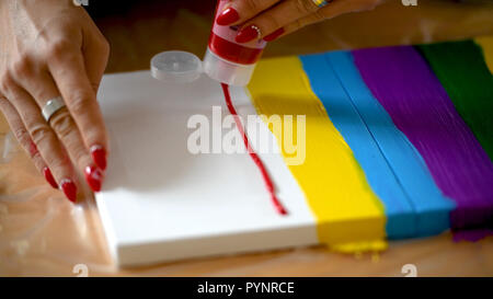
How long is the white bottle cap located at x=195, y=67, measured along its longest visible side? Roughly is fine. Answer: 0.07 m.
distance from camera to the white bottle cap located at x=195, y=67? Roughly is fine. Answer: 0.64 m.
